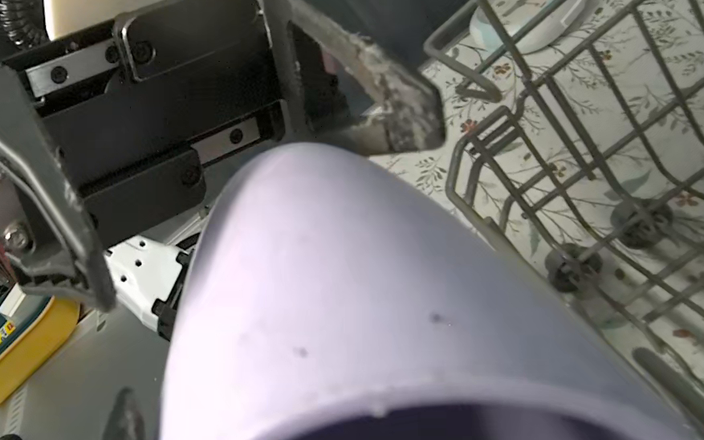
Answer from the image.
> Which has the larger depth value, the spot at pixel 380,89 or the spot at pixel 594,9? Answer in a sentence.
The spot at pixel 594,9 is further.
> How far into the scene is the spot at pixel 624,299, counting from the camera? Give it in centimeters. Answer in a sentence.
The depth is 45.7 centimetres.
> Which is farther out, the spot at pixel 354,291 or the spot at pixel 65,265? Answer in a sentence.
That would be the spot at pixel 65,265.
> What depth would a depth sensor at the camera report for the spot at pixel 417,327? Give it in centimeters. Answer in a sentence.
I'd estimate 7.0 centimetres.
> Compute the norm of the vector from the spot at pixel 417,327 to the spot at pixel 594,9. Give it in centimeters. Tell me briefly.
About 64.5 centimetres apart.
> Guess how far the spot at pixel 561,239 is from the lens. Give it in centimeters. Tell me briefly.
Roughly 51.1 centimetres.
